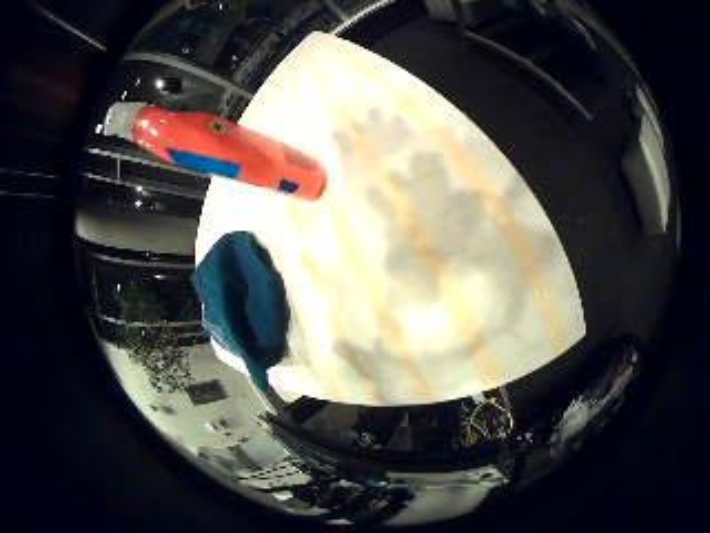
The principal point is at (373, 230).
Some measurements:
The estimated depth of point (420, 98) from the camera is 0.152 metres.
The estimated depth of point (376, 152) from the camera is 0.169 metres.
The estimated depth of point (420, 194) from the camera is 0.143 metres.
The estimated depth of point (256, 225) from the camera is 0.275 metres.
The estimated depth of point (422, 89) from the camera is 0.152 metres.
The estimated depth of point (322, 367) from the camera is 0.172 metres.
